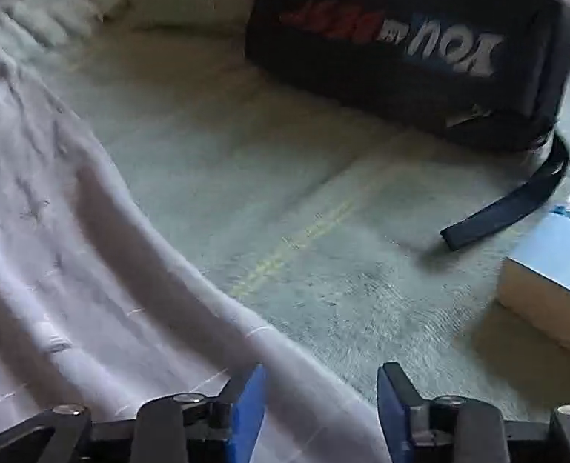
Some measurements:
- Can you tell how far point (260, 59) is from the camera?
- 35.8 cm
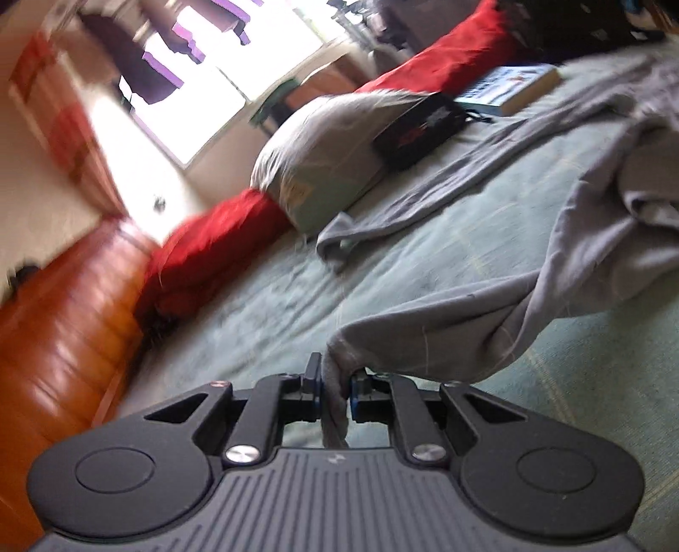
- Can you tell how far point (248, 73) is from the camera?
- 199.6 cm
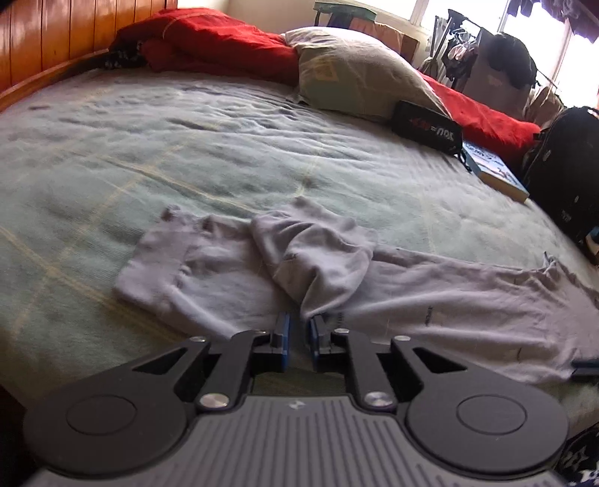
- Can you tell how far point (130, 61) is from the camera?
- 64.6 cm
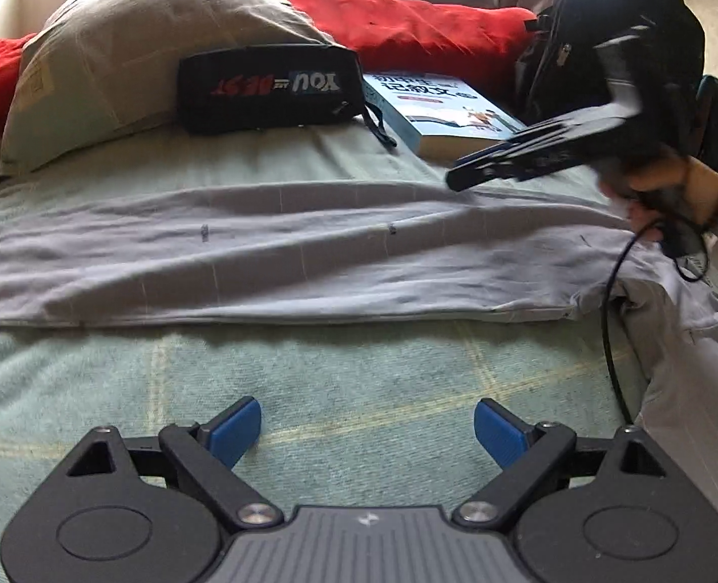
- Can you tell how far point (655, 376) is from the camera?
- 18.6 cm
